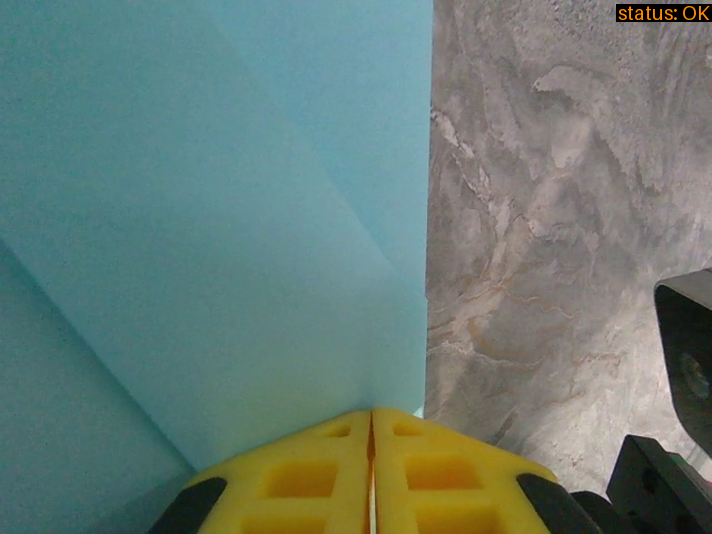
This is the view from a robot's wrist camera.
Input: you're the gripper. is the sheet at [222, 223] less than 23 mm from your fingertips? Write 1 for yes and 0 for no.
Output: 0
